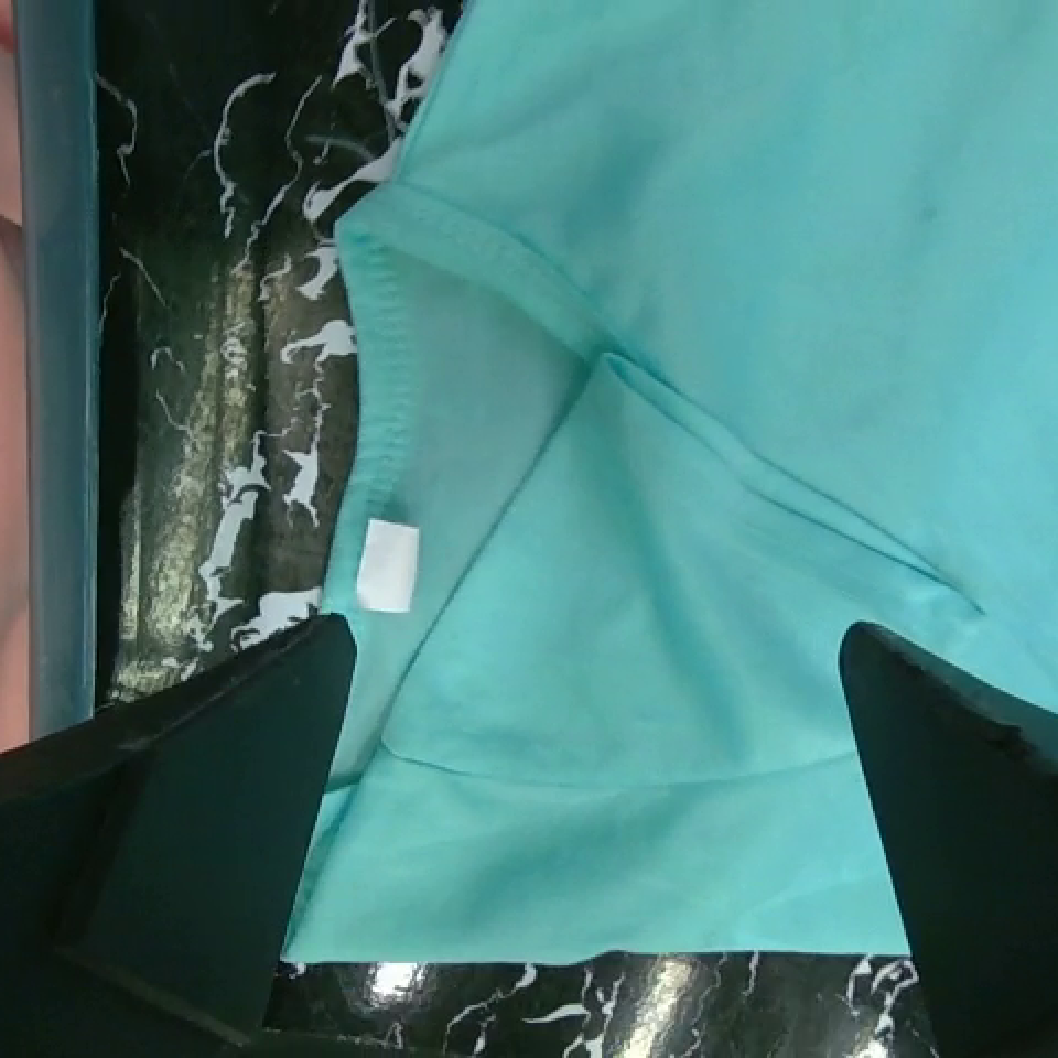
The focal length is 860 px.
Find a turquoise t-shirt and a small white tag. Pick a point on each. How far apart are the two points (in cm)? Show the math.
Turquoise t-shirt: at (787, 320), depth ≈ 25.2 cm
Small white tag: at (386, 583), depth ≈ 24.6 cm
Offset in the image plane ≈ 13.9 cm
Depth offset = 25.2 − 24.6 = 0.6 cm
Straight-line distance = √(offset in the image plane² + depth offset²) = √(13.9² + 0.6²) = 13.9 cm
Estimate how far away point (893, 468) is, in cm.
27.2
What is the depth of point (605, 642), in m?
0.270
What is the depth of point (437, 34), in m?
0.214
